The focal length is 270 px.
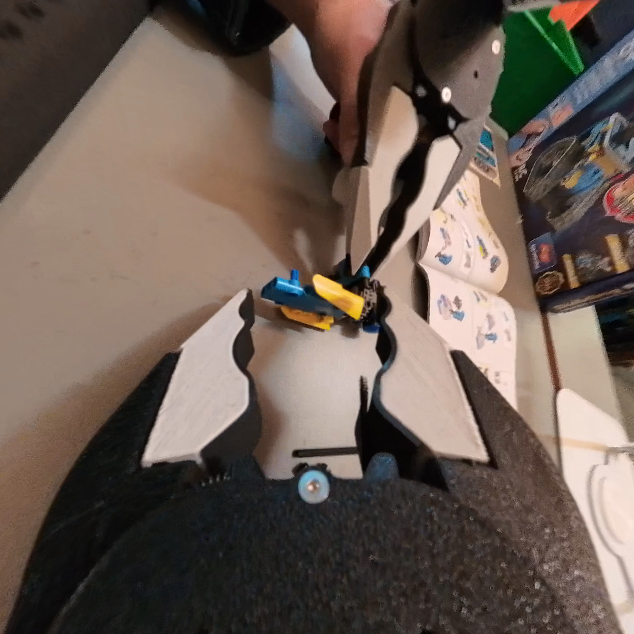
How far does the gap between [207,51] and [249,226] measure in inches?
6.37

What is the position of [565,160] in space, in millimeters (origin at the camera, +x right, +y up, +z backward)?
(345, 217, -369)

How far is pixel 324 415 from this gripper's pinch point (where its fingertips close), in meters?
0.085

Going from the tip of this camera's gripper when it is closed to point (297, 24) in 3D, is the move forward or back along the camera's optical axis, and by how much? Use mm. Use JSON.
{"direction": "forward", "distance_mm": 47}

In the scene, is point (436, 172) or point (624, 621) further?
point (624, 621)

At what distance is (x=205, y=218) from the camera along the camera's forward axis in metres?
0.177

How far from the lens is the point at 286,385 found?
17.1 cm

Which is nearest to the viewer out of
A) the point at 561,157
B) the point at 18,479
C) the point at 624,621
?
the point at 18,479

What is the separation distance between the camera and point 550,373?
1.073ft

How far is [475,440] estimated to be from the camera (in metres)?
0.063

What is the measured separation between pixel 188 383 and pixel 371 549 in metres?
0.062

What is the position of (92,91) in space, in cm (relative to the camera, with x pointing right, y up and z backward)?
(-14.0, 14.1, -16.6)

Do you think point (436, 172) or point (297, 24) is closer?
point (436, 172)

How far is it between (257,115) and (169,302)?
7.07 inches

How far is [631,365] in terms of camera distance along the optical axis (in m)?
1.770

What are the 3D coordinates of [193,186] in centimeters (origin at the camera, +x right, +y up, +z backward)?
(-8.3, 8.9, -18.0)

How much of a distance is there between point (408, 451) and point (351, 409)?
126 millimetres

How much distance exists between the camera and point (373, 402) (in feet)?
0.244

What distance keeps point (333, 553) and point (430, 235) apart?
0.267 m

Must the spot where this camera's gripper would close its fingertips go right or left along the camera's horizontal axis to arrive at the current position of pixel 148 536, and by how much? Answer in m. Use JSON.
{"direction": "left", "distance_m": 0.028}

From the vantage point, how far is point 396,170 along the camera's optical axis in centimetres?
15.6

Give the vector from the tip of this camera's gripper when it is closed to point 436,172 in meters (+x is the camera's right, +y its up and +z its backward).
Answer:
(0.077, 0.077, -0.017)

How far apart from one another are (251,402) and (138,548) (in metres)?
0.035

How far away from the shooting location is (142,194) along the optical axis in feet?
0.533

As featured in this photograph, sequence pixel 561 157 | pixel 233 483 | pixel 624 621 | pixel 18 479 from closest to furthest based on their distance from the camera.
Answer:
pixel 233 483 < pixel 18 479 < pixel 624 621 < pixel 561 157

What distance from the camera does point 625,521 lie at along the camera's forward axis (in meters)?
0.290

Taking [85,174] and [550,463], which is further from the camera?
[85,174]
